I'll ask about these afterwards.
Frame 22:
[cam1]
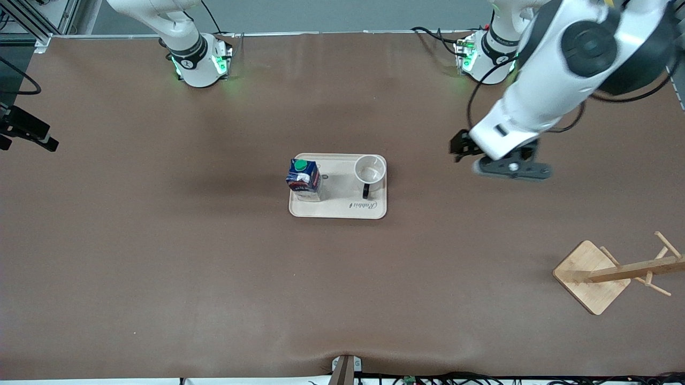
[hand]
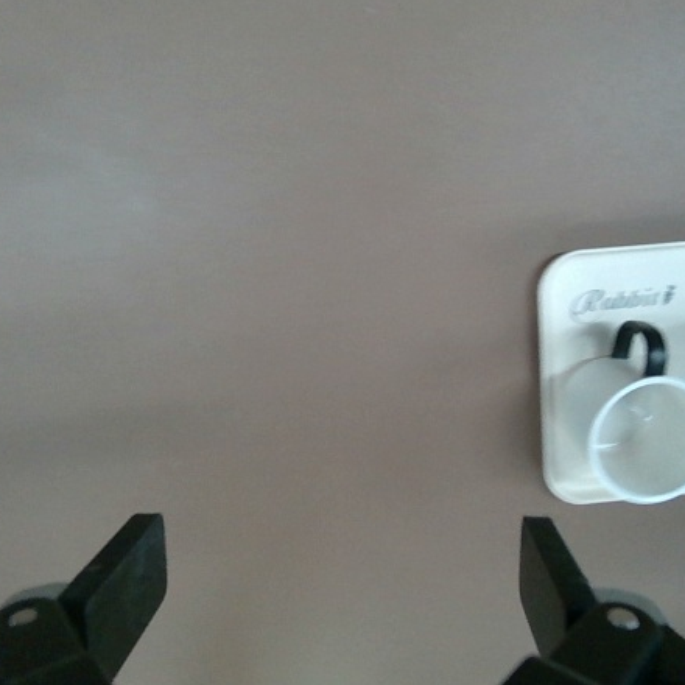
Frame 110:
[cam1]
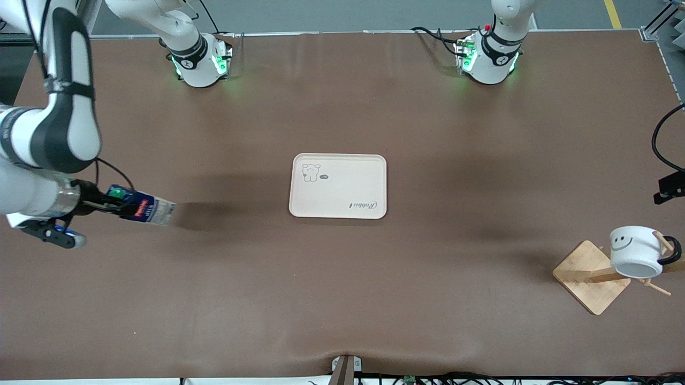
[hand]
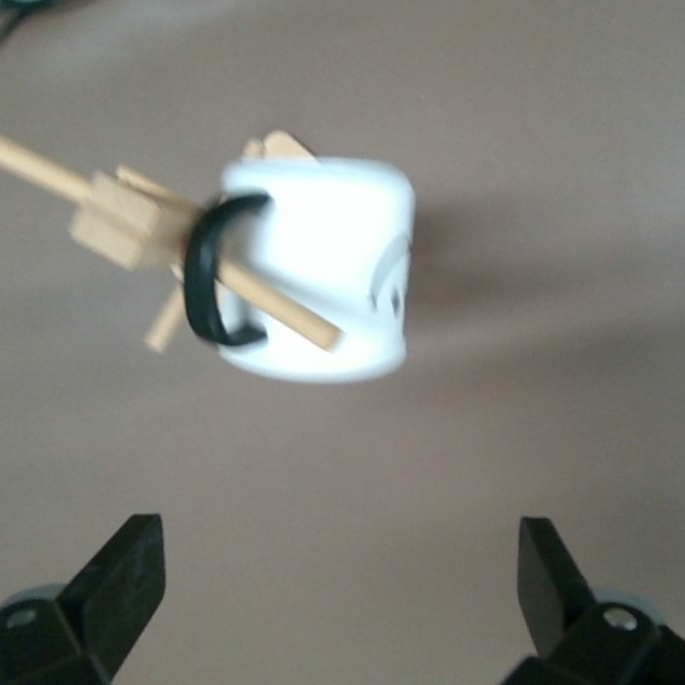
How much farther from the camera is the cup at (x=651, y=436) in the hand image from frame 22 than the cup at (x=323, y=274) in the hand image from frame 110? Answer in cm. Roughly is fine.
26

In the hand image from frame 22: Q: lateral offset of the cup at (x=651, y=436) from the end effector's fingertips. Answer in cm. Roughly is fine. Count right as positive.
24

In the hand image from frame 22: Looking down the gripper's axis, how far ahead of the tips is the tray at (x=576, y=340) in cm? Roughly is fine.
34

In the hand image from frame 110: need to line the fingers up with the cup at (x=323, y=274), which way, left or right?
left

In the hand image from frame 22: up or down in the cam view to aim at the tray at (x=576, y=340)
up

